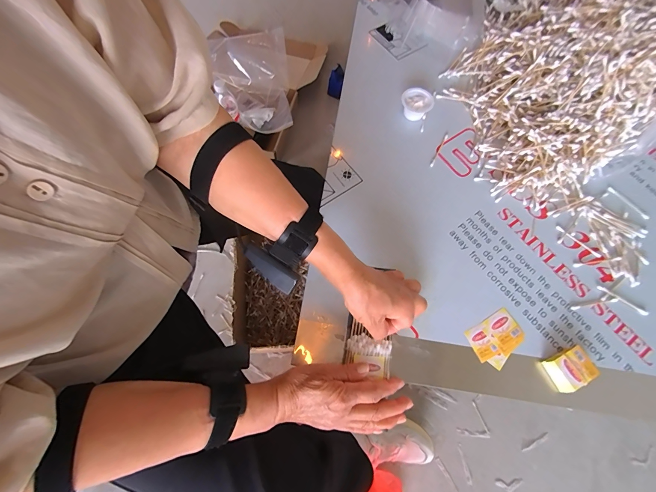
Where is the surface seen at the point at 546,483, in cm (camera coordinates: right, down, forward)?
(53.7, 58.2, 71.7)

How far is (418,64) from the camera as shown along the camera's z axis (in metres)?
0.577

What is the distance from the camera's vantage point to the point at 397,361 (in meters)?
0.392

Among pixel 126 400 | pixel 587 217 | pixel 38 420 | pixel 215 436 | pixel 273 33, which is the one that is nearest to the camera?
pixel 38 420

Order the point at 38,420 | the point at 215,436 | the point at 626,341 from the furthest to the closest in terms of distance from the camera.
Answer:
1. the point at 626,341
2. the point at 215,436
3. the point at 38,420

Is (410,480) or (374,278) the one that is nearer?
(374,278)

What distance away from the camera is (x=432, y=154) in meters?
0.510

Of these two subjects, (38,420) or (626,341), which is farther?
(626,341)

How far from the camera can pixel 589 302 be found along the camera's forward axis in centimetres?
42.1

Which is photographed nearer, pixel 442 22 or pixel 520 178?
pixel 520 178

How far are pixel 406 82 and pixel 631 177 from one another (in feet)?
1.360

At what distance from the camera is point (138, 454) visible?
252mm

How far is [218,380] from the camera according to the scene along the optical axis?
0.325 meters

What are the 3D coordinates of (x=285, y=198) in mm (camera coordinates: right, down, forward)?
(-42, -48, 306)

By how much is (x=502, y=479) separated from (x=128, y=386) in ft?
2.858

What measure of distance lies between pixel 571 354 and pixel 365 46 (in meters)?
0.613

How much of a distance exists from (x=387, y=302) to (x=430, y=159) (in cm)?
28.8

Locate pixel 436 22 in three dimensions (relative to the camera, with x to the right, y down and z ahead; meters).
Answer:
(0.216, -0.441, 0.602)

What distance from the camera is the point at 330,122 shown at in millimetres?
1109

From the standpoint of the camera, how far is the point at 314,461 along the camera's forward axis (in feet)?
1.206

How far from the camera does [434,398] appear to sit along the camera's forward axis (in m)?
0.786

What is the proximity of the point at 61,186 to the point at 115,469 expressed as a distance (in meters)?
0.220

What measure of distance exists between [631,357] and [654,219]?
23.6 centimetres
